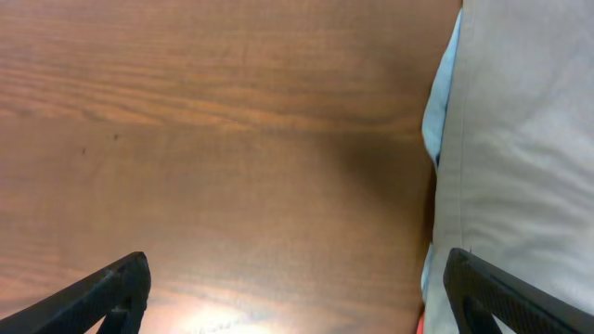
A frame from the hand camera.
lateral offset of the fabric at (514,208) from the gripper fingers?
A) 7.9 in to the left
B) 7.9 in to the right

B) 7.9 in to the right

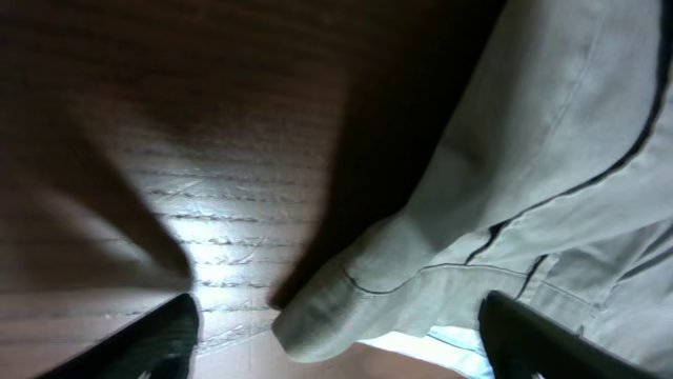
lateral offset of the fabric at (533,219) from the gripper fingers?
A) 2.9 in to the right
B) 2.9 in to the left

A) 2.9 in to the right

